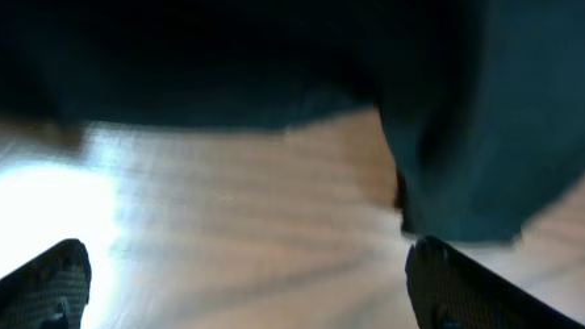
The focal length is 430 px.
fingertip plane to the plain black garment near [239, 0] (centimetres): 4.0
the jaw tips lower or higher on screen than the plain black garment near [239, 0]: lower
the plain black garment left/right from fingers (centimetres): 0.2 left
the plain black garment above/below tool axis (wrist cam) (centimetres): 4.9 up
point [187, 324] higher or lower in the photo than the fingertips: lower
